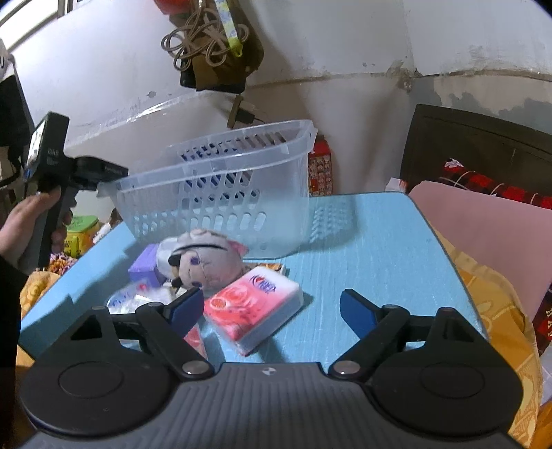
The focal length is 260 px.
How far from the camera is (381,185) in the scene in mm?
1211

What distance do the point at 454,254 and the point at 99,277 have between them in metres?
0.77

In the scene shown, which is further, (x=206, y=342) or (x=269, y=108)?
(x=269, y=108)

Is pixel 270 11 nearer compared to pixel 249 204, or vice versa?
pixel 249 204

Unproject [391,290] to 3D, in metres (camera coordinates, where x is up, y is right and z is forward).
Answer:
(-0.054, 0.109, 0.217)

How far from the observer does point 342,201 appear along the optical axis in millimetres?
404

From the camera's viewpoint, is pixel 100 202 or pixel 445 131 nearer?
pixel 445 131

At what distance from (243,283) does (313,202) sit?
23.1 centimetres

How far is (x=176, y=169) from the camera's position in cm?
24.4

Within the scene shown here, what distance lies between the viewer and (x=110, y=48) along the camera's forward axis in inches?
28.03

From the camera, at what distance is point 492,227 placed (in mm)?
498

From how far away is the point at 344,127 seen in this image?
1.05 metres

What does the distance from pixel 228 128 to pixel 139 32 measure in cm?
60.4

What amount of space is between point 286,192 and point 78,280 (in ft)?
1.18

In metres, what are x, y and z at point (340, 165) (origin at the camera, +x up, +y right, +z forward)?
(0.307, 0.307, 1.131)

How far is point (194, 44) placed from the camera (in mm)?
631

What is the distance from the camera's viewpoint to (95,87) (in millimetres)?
775

